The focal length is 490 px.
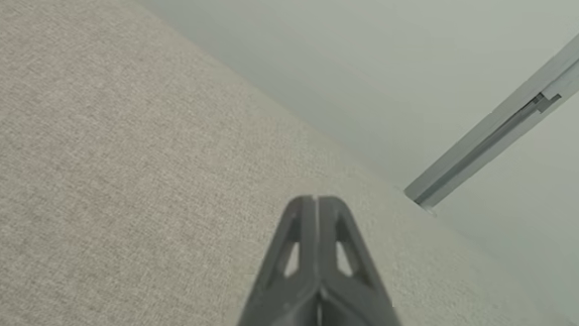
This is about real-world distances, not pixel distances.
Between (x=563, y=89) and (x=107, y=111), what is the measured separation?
640 mm

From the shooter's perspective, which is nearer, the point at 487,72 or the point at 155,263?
the point at 155,263

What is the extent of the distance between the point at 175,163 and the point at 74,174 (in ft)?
0.189

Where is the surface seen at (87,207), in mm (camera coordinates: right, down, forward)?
(-87, 19, 219)

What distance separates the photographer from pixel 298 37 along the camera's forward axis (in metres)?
0.684

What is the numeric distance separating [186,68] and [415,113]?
0.433 metres

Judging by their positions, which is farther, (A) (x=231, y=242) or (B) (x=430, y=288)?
(B) (x=430, y=288)

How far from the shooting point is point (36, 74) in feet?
0.856

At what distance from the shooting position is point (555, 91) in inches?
26.88

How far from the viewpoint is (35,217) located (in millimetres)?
202

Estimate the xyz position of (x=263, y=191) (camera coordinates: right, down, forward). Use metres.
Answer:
(-0.016, 0.018, 0.307)

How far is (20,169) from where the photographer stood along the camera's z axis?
0.703ft

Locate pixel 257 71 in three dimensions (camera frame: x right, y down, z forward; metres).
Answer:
(-0.045, -0.131, 0.716)

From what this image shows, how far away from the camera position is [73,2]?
342 millimetres

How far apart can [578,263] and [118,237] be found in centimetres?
85.7

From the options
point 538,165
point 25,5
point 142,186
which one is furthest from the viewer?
point 538,165

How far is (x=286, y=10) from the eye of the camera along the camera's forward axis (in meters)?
0.667

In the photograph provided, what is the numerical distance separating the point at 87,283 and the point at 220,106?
187 millimetres

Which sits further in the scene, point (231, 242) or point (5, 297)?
point (231, 242)

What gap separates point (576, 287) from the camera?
2.807 feet

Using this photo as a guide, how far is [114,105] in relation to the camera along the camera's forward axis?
0.280 metres

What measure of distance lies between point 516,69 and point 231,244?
56.4 cm

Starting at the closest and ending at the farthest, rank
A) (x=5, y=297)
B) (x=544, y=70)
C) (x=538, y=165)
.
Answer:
(x=5, y=297)
(x=544, y=70)
(x=538, y=165)
